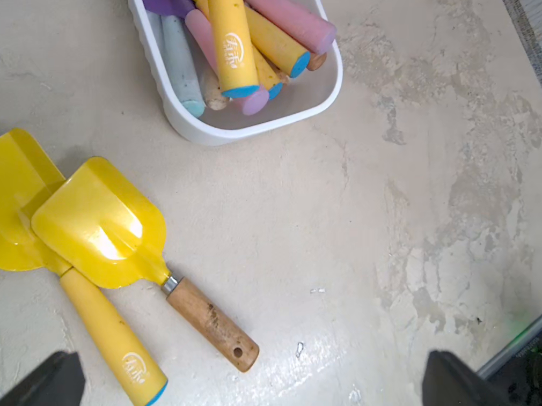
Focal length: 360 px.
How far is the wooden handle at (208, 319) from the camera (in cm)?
25.8
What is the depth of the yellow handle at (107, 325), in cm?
23.3
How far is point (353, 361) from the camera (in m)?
0.331
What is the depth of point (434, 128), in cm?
44.2
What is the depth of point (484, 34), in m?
0.524
